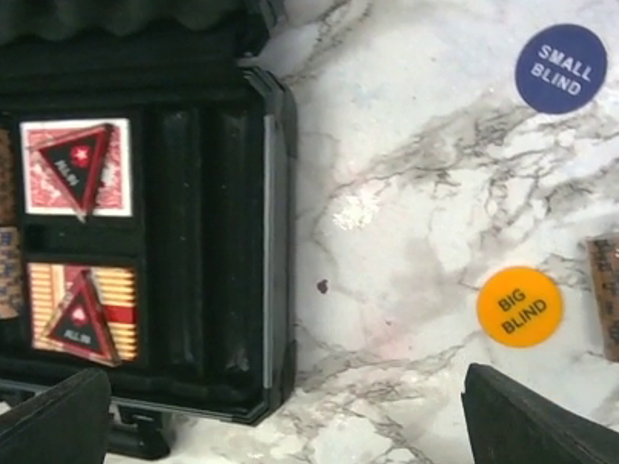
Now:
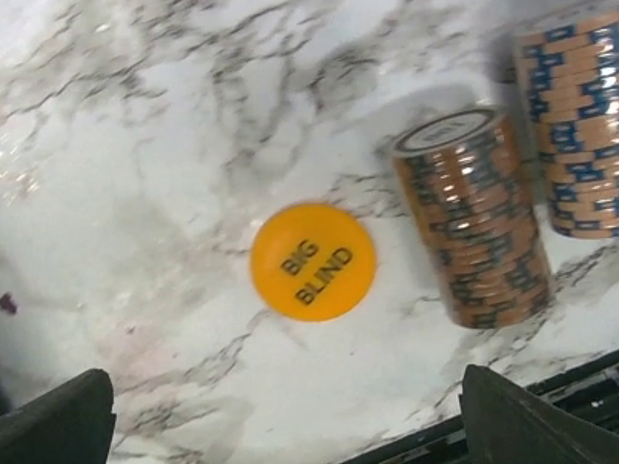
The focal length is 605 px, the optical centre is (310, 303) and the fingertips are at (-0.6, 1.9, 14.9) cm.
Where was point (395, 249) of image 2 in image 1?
[577, 311]
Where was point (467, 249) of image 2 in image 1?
out of view
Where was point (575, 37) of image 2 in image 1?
out of view
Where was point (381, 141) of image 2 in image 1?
[583, 239]
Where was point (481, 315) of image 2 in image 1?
out of view
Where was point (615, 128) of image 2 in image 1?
out of view
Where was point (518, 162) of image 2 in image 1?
out of view
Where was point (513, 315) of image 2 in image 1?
out of view
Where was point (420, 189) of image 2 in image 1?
[600, 260]
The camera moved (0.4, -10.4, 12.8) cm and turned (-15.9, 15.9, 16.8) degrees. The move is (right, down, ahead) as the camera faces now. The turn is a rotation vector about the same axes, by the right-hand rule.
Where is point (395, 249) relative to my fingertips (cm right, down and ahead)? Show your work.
In image 1: (577, 311)
Lens distortion: small
Corrected for the turn = (577, 311) rotated by (15.9, -15.9, -16.8) degrees = (371, 94)
Shift in y = 94 − 249 = -155 px
Pixels from centre = 94 − 303 = -209 px
Depth = (focal length × move down − pixels from centre × move ahead) ÷ shift = (605 × (-10.4) − (-209) × 12.8) ÷ (-155) = (-6292 − (-2675.2)) ÷ (-155) = -3616.8 ÷ (-155) = 23.3 cm
Right of the camera = (x − centre x) × depth ÷ focal length = (395 − 310) × 23.3 ÷ 605 = 3.3 cm
Down from the camera = (y − centre y) × depth ÷ focal length = (249 − 303) × 23.3 ÷ 605 = -2.1 cm
Offset = (right, down, depth) − fingertips = (3.3, -2.1, 23.3) − (-0.6, 1.9, 14.9) = (3.9, -4.0, 8.4) cm
Is that point where the fingertips would close? no
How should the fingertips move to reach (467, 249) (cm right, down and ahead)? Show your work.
In image 1: out of view, so can't triangulate
Depth ≈ 19.4 cm
Right of the camera = (x − centre x) × depth ÷ focal length = (467 − 310) × 19.4 ÷ 605 = 5.0 cm
Down from the camera = (y − centre y) × depth ÷ focal length = (249 − 303) × 19.4 ÷ 605 = -1.7 cm
Offset = (right, down, depth) − fingertips = (5.0, -1.7, 19.4) − (-0.6, 1.9, 14.9) = (5.6, -3.6, 4.5) cm
Is that point where the fingertips would close? no
